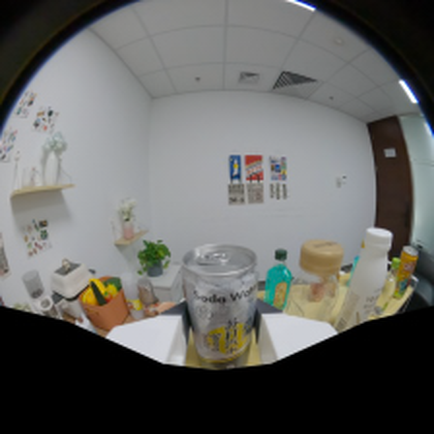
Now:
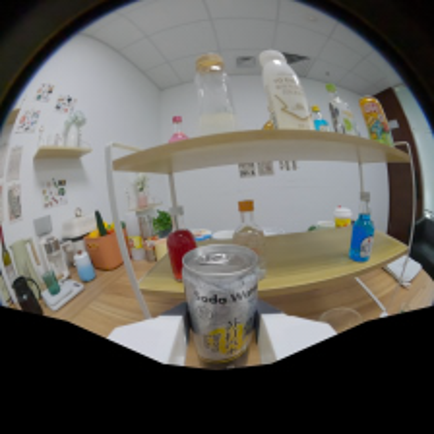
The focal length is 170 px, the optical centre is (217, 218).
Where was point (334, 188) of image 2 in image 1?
[321, 218]
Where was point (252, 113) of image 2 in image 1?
[248, 136]
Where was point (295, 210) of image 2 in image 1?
[281, 238]
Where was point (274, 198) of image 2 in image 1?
[261, 227]
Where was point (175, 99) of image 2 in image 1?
[167, 112]
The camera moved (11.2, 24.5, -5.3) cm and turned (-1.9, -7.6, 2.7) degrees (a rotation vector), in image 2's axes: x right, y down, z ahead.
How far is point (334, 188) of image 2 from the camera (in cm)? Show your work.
Same point in image 1: (321, 218)
Lens distortion: too large to triangulate
Depth ~ 178.3 cm
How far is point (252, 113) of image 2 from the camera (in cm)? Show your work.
Same point in image 1: (248, 136)
Lens distortion: too large to triangulate
Depth ~ 174.5 cm
